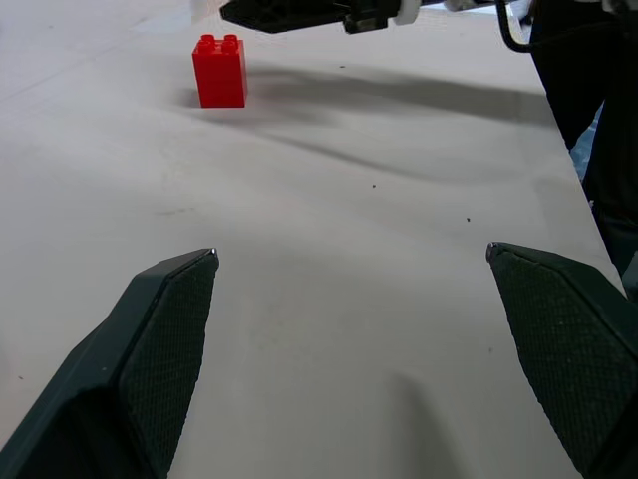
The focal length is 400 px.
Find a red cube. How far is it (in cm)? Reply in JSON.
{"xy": [220, 72], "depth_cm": 25.6}
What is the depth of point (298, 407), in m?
0.122
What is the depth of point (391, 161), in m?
0.228
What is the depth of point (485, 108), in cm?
28.6
